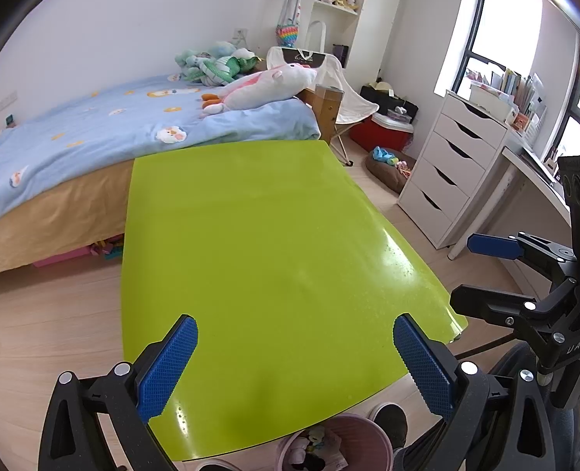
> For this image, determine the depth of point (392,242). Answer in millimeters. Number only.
389
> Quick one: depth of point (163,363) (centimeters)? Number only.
7.1
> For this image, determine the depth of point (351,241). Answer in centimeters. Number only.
36.9
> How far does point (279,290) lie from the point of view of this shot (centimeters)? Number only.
28.4
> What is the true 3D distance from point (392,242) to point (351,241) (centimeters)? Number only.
8.2
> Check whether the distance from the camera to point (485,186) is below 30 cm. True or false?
false
